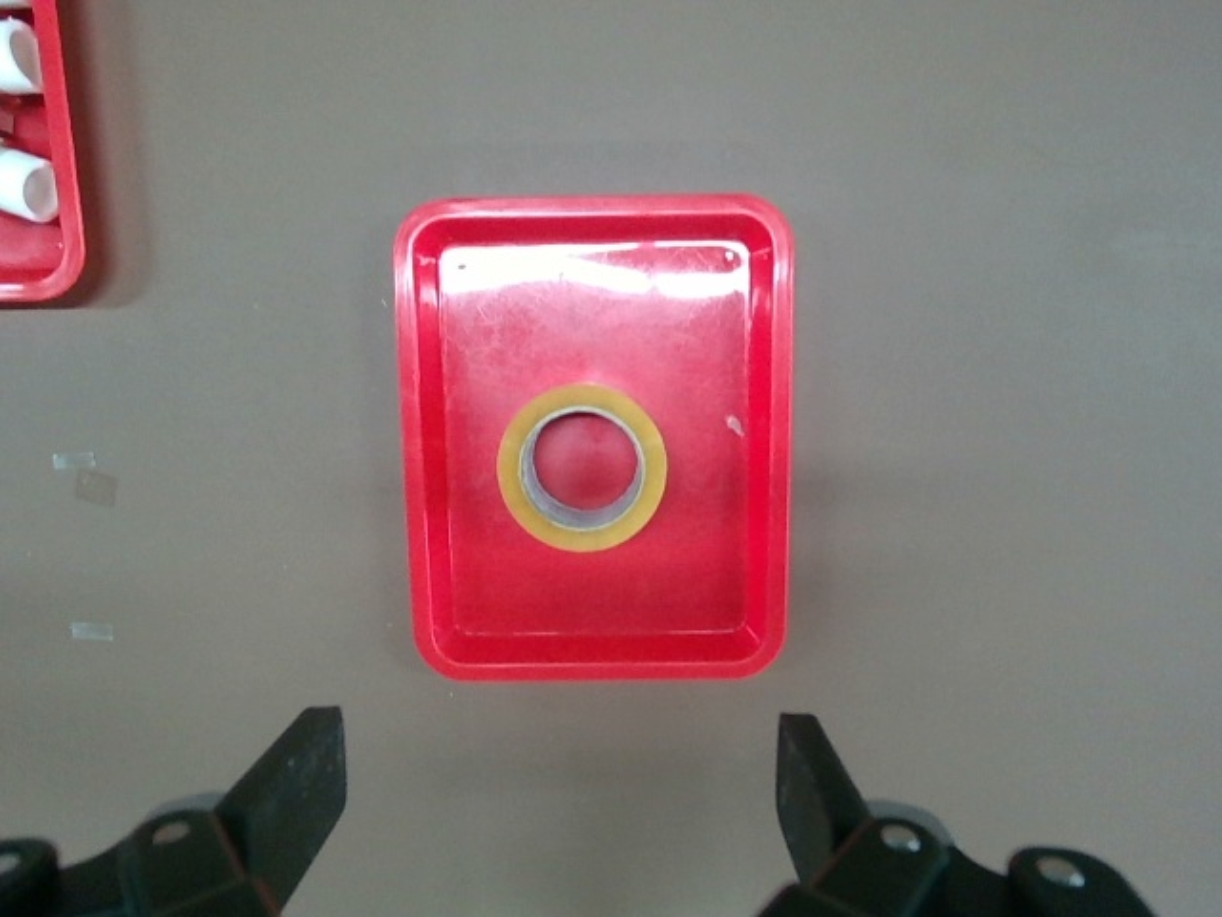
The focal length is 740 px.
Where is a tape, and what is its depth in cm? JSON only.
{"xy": [566, 526], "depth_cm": 49.1}
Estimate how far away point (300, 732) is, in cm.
13.6
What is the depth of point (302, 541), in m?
0.549
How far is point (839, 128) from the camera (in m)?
0.501
